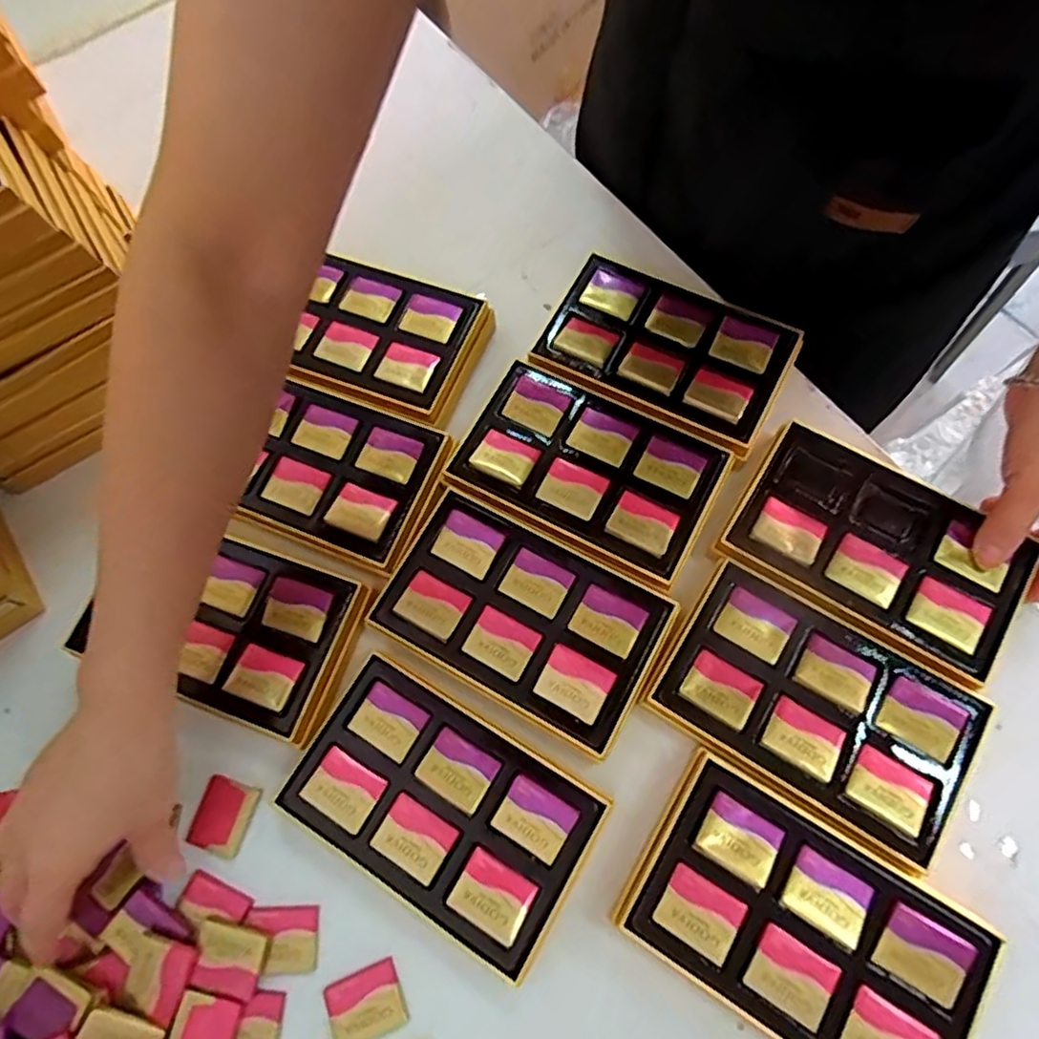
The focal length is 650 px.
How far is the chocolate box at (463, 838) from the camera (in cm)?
36.9
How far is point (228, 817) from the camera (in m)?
0.38
